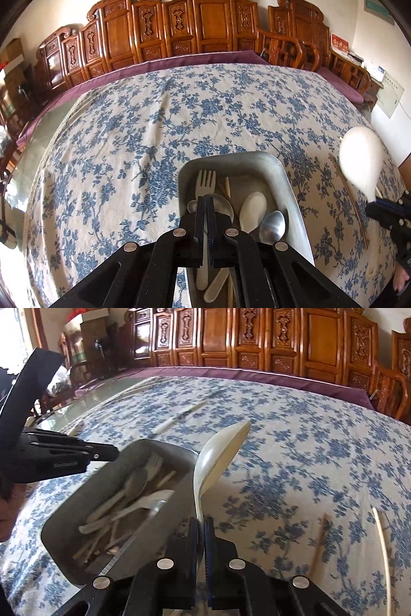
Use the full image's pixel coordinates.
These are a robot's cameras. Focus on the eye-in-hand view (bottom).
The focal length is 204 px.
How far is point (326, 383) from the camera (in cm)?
89.1
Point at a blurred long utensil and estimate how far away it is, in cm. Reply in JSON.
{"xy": [319, 543], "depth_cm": 19.6}
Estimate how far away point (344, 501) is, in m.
0.231
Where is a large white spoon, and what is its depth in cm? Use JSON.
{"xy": [221, 456], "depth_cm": 13.0}
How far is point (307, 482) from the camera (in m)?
0.266
